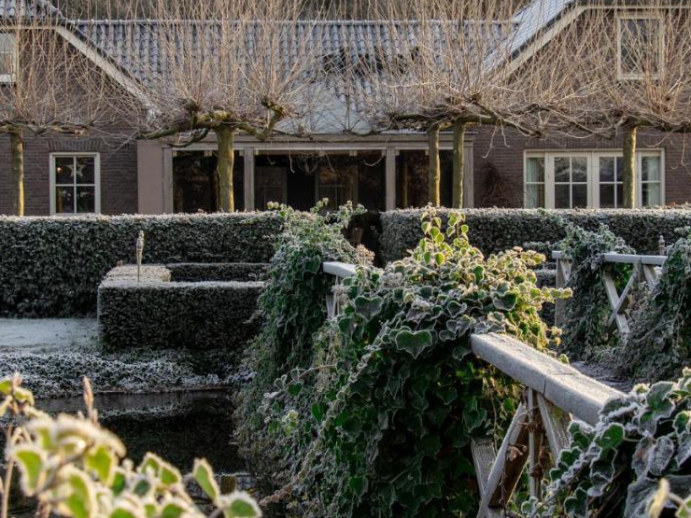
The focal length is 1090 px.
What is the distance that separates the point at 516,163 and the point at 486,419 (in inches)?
756

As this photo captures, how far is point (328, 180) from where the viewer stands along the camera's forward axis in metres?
24.8

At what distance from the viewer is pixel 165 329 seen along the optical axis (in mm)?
11700

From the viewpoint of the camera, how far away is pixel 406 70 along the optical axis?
19.3 metres

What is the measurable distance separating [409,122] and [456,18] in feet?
7.83

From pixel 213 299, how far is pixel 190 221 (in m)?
4.25

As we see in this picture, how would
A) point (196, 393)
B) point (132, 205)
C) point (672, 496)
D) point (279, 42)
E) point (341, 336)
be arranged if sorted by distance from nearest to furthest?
point (672, 496)
point (341, 336)
point (196, 393)
point (279, 42)
point (132, 205)

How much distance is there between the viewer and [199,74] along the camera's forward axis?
59.2ft

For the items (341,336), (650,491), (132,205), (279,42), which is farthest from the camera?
(132,205)

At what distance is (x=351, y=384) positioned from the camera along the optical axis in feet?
14.2

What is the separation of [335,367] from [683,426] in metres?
3.23

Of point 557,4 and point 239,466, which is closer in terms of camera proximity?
point 239,466

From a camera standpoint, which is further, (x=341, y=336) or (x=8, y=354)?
(x=8, y=354)

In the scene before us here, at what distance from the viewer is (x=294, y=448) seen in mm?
6944

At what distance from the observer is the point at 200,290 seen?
38.5 feet

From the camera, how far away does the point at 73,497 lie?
3.55 ft

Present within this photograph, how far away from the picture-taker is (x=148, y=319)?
1164 centimetres

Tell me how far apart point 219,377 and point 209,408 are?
3.39 feet

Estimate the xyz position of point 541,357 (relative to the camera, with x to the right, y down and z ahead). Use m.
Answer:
(0.64, 0.32, 3.57)

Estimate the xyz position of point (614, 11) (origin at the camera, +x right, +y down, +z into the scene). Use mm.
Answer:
(5285, -4854, 21259)

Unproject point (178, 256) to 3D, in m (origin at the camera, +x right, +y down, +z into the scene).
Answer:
(-2.40, -0.04, 15.76)

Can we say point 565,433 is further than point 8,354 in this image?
No

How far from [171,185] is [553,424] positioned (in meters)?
19.6
